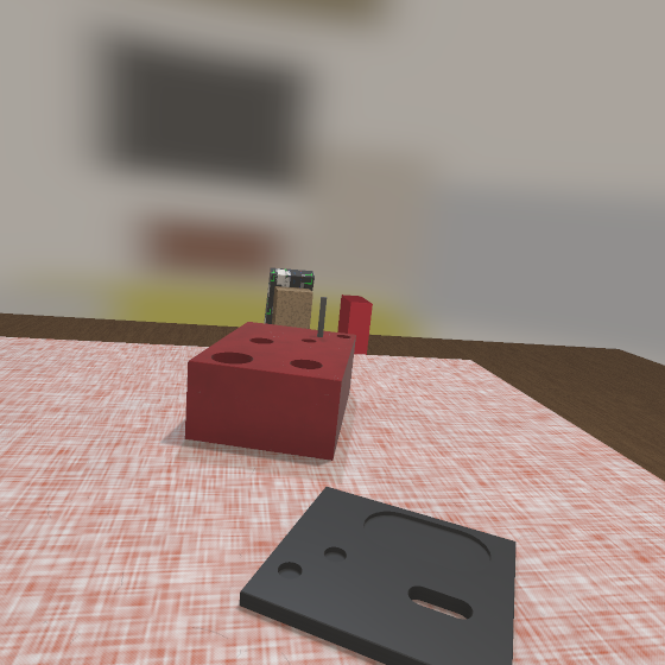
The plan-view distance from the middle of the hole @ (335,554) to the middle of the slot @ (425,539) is 65 millimeters.
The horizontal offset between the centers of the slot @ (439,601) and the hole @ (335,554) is 67 millimeters.
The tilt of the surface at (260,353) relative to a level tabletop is 0 degrees.
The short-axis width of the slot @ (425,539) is 45 millimeters.
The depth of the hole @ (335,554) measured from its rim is 4 millimeters.
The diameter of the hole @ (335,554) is 14 millimeters.
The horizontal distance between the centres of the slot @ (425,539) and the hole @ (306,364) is 186 millimeters.
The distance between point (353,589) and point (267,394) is 199 millimeters.
